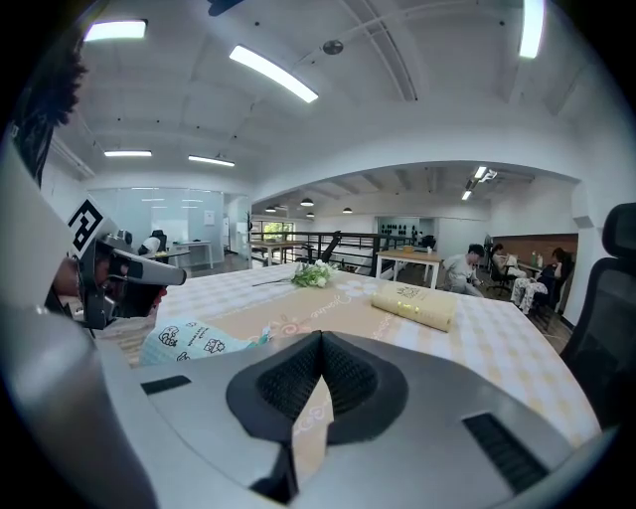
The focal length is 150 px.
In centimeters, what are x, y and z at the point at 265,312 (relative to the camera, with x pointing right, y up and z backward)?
(-14.7, -14.6, -36.9)

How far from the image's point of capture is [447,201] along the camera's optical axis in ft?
11.61

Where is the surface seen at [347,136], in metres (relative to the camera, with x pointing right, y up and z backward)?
(0.532, 2.490, -2.582)

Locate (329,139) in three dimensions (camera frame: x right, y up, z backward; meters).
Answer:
(0.177, 2.628, -2.842)

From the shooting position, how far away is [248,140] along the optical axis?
11.112 ft

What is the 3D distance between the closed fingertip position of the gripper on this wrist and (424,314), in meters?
0.34

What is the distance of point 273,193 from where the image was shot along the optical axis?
427.9 centimetres

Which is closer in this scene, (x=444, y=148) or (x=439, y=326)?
(x=439, y=326)

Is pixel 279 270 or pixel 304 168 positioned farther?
pixel 304 168

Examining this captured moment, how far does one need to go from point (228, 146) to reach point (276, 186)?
2.01 metres

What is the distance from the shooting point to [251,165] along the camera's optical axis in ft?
15.28

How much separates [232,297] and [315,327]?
30.1 cm

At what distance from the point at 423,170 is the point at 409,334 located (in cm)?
470.7

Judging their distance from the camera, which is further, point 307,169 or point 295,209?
point 295,209

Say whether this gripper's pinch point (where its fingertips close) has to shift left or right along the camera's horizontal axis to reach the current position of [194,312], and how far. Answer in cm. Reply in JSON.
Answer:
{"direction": "left", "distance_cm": 33.3}

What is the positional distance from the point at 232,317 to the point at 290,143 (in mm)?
4667

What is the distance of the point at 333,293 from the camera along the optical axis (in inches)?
20.28

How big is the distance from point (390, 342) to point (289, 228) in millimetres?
5341

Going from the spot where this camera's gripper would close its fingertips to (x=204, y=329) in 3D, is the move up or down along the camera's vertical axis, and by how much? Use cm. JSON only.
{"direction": "down", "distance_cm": 9.0}

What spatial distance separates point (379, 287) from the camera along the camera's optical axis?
0.58 metres

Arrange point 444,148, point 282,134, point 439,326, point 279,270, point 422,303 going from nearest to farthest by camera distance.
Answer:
point 439,326, point 422,303, point 279,270, point 444,148, point 282,134

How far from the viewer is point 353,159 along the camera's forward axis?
2.61m

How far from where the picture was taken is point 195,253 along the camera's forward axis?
3638 mm

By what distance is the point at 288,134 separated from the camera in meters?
3.34

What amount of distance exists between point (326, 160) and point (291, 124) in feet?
4.74

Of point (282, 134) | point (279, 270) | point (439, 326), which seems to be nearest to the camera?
point (439, 326)

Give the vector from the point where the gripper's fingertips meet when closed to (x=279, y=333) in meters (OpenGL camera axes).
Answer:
(-0.080, -0.107, -0.183)
